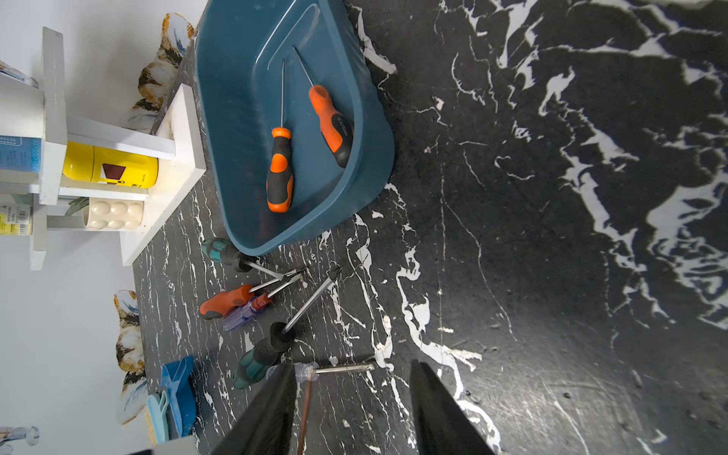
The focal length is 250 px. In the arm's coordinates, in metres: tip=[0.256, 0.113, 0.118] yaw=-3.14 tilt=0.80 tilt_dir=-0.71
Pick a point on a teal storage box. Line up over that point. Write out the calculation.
Teal storage box: pixel (251, 33)
Spot straight below the gripper: (446, 313)
Error right in the picture ≈ -0.211 m
Error up in the picture ≈ 0.265 m
Picture right, in the arm's axes = (cos(yaw), sin(yaw)) = (cos(-3.14), sin(-3.14)) = (-1.000, -0.002)
Picture up, in the arm's axes = (-sin(yaw), cos(yaw)) = (0.002, -1.000)
Move = error right × picture right + error up × picture up = -0.211 × (-1.000, -0.002) + 0.265 × (0.002, -1.000) = (0.212, -0.265) m
Target = tip + move = (0.256, 0.113) + (0.212, -0.265) = (0.468, -0.152) m
Distance to move = √(0.212² + (-0.265)²) = 0.339 m
Lined up already (within 0.02 m)? 0.339 ≥ 0.02, so no
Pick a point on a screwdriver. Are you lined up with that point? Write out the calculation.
Screwdriver: pixel (337, 130)
Spot straight below the gripper: (446, 313)
Error right in the picture ≈ -0.076 m
Error up in the picture ≈ 0.128 m
Picture right, in the arm's axes = (cos(yaw), sin(yaw)) = (cos(-3.14), sin(-3.14)) = (-1.000, -0.002)
Picture up, in the arm's axes = (-sin(yaw), cos(yaw)) = (0.002, -1.000)
Move = error right × picture right + error up × picture up = -0.076 × (-1.000, -0.002) + 0.128 × (0.002, -1.000) = (0.076, -0.128) m
Target = tip + move = (0.256, 0.113) + (0.076, -0.128) = (0.332, -0.015) m
Distance to move = √(0.076² + (-0.128)²) = 0.149 m
Lined up (within 0.02 m)? 0.149 ≥ 0.02, so no
